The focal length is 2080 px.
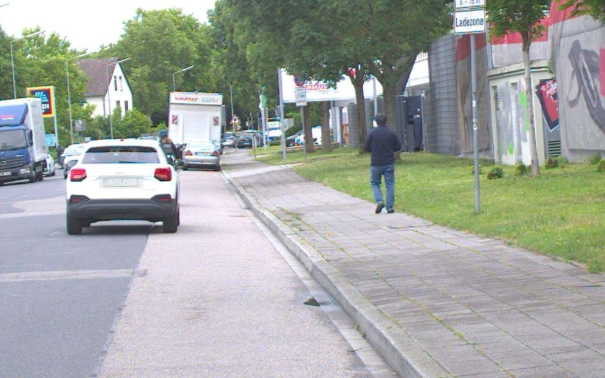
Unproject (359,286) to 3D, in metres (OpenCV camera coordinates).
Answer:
(0.52, 0.88, 19.03)

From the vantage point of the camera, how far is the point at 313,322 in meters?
17.2

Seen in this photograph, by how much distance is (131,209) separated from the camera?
3267 cm

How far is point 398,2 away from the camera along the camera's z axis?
58801 mm

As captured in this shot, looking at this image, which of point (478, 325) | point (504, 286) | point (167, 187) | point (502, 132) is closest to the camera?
point (478, 325)

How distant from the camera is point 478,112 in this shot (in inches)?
2656

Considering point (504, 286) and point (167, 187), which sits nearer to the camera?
point (504, 286)

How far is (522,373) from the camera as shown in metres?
11.6

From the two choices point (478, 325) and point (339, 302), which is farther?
point (339, 302)

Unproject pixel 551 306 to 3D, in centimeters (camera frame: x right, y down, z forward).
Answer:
(183, 86, 1530)

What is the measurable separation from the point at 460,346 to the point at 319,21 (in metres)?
46.4

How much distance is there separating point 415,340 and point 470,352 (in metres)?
1.04

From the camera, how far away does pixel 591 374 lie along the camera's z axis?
11267mm

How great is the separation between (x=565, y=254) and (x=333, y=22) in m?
40.6

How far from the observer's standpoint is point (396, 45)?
196 feet

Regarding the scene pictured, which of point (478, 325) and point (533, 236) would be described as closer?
point (478, 325)

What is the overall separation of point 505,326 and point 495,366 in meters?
2.22

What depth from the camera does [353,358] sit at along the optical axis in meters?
14.4

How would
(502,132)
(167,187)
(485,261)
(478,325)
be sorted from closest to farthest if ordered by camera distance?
1. (478,325)
2. (485,261)
3. (167,187)
4. (502,132)

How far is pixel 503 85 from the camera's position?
201 feet

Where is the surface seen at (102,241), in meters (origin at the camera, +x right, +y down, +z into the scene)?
(-2.94, 0.77, 30.61)

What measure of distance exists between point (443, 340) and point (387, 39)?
48.3 meters

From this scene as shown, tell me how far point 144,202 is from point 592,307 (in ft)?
59.9
